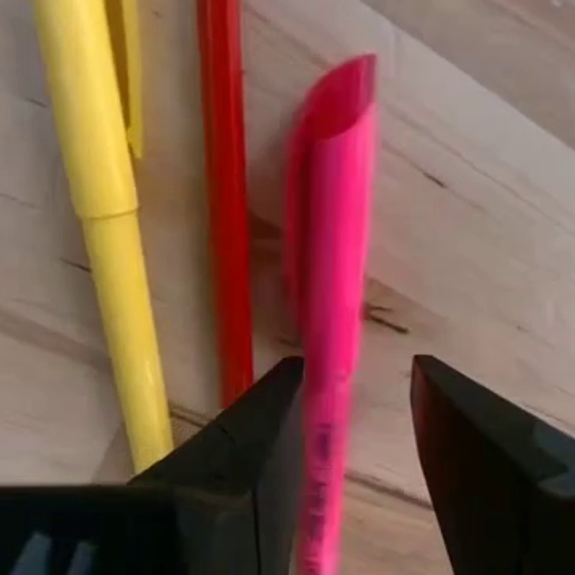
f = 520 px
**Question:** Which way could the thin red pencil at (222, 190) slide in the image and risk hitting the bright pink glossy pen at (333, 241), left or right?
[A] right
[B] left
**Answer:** A

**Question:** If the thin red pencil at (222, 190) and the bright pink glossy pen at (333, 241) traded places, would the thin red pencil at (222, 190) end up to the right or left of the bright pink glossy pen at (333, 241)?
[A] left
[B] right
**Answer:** B

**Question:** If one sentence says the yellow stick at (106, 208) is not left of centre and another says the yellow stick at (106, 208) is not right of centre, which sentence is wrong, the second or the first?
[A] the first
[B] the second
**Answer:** A

